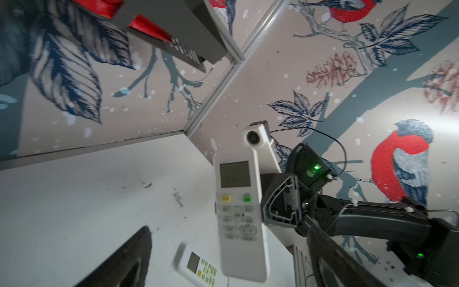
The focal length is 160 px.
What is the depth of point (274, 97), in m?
0.691
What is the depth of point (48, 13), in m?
0.229
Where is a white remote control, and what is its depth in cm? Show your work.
Location: (241, 226)
Edge pixels: (217, 218), (261, 214)
Apparent span = sqrt((261 - 217)^2 + (218 - 214)^2) = 44 px
Actual span ≈ 5.1 cm
Distance = focal length * actual span / apparent span = 160 * 5.1 / 44 = 18.5 cm
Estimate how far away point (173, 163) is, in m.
0.577
